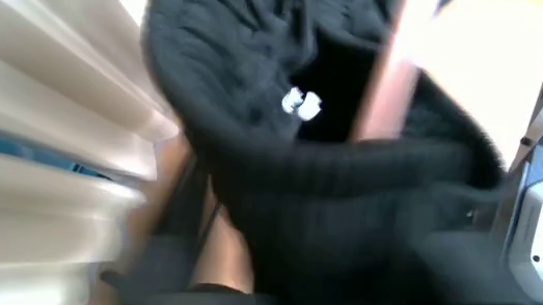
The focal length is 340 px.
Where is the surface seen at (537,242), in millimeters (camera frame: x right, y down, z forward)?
(292, 99, 369)

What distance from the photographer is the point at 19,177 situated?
27.39 inches

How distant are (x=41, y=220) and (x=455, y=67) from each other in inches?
56.67

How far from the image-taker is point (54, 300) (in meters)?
0.987

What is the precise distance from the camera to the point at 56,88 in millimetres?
717

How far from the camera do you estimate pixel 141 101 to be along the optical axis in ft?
3.309

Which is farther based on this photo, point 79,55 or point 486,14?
point 486,14

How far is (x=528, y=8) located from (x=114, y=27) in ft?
4.911

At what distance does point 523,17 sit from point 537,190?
4.162 ft

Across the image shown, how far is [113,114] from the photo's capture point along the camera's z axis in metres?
0.926

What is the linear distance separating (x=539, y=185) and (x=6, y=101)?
82.9 cm

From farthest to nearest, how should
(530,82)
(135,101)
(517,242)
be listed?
(530,82) > (135,101) > (517,242)

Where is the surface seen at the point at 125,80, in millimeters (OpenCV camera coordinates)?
(-398, -197, 911)

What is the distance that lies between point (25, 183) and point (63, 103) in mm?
190

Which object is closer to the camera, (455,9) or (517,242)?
(517,242)

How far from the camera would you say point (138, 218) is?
1256 mm

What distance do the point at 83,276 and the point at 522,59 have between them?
1755 millimetres

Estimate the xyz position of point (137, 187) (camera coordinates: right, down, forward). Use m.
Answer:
(-0.467, 0.121, 1.177)

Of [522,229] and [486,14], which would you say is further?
[486,14]

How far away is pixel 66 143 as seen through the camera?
0.769m

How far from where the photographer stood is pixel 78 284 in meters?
1.099

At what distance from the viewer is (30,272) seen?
0.850 meters

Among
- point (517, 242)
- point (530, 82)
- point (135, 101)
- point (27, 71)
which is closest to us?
point (517, 242)
